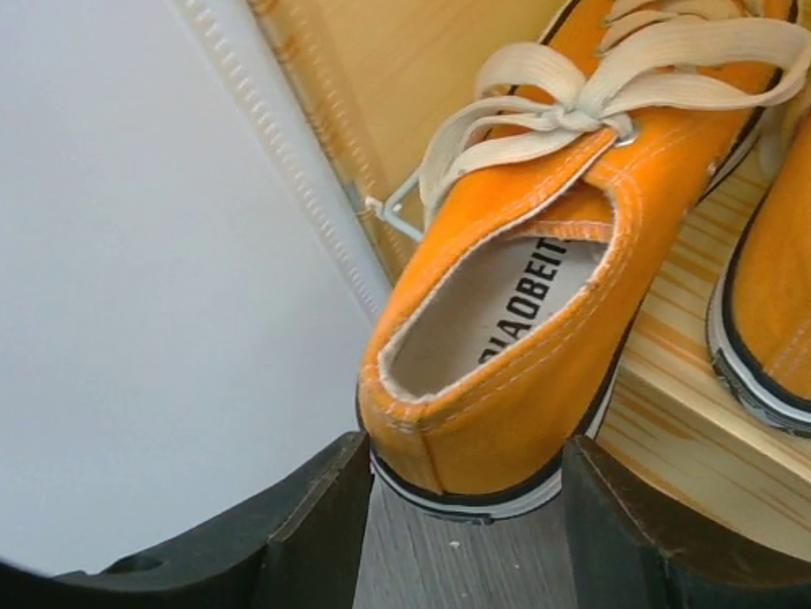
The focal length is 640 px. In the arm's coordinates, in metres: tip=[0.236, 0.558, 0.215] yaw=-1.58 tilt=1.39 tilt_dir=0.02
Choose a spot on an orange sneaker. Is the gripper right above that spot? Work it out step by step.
Orange sneaker: at (514, 298)
Where the gripper would land: (463, 447)
Error right in the image ~ 0.012 m
Error up in the image ~ 0.056 m
Image right, in the arm's axes = (cos(yaw), sin(yaw)) = (cos(-1.58), sin(-1.58)) = (-0.009, -1.000)
Image up, in the arm's axes = (-sin(yaw), cos(yaw)) = (1.000, -0.009)
Move = error right * image right + error up * image up = 0.012 * (-0.009, -1.000) + 0.056 * (1.000, -0.009) = (0.056, -0.013) m
Goal = tip + move = (0.236, 0.558) + (0.056, -0.013) = (0.292, 0.545) m
Distance to move = sqrt(0.056**2 + (-0.013)**2) = 0.057 m
Lined up (within 0.02 m)? 0.057 >= 0.02, so no
